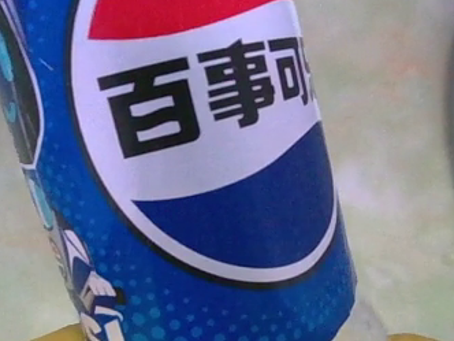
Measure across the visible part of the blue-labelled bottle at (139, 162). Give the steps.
Physical span ≈ 4.0 cm
Endpoints: (31, 191), (319, 115)
Apparent span = sqrt((319 - 31)^2 + (191 - 115)^2) = 298 px
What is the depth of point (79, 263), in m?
0.070
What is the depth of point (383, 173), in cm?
20.9
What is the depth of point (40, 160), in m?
0.068
